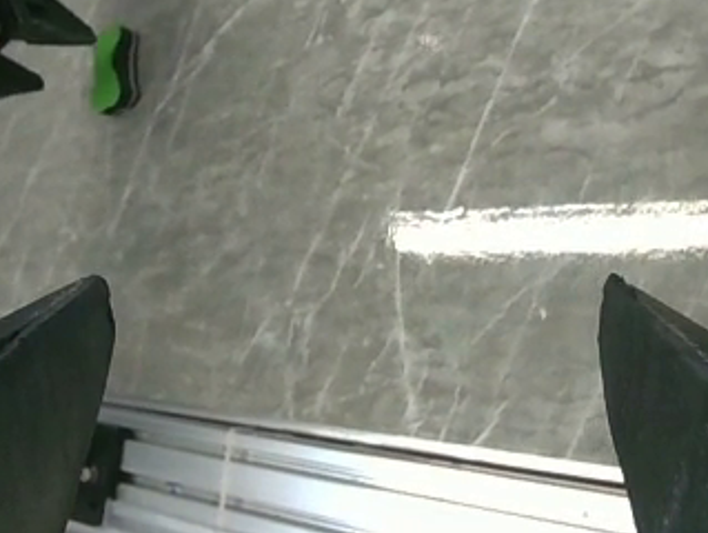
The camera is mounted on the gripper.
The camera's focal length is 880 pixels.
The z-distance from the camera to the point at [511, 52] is 50 cm.
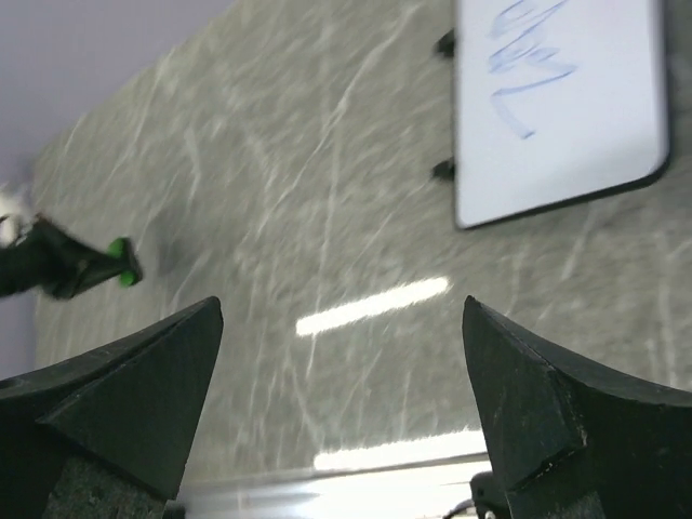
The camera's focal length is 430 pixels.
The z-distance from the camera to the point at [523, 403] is 9 cm.
